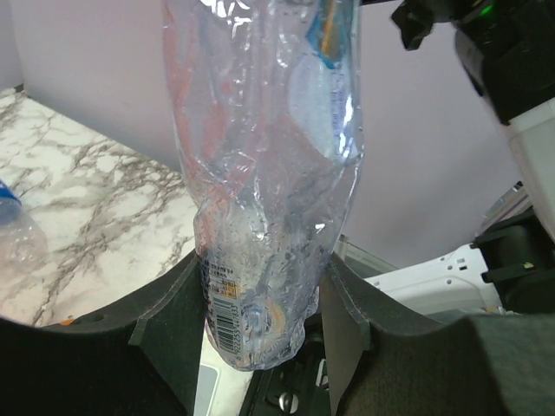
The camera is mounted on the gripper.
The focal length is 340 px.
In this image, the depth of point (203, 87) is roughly 9.3 centimeters.
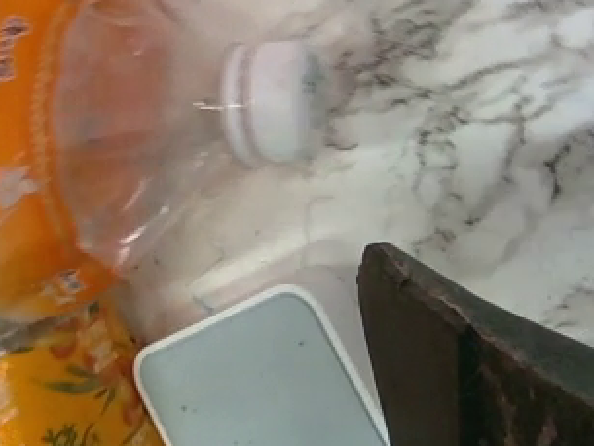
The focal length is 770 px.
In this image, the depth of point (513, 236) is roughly 21.4 centimeters.
